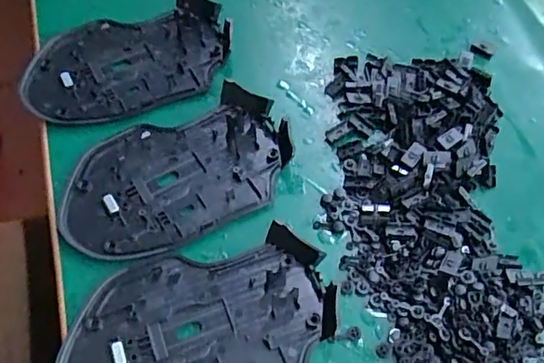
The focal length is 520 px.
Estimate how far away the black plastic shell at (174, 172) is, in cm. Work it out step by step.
Edge pixels: (60, 234), (288, 123)
Real size ~ 12.6 cm
Apparent size = sqrt((288 - 60)**2 + (234 - 123)**2) = 254 px
Distance = focal length * real size / apparent size = 520 * 12.6 / 254 = 25.8 cm
